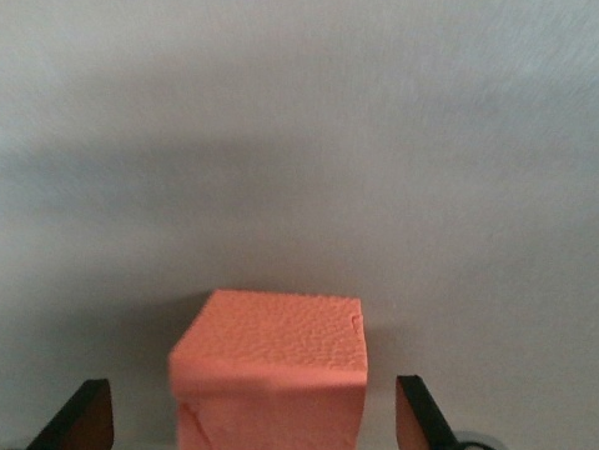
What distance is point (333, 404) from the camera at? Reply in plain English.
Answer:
The camera is 14.2 centimetres from point (333, 404).
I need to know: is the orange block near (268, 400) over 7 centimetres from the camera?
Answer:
Yep
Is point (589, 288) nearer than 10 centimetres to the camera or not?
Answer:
Nope
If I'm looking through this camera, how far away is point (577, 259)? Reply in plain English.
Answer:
I'd say 18.5 centimetres.
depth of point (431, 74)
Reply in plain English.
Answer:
I'd say 17.3 centimetres.
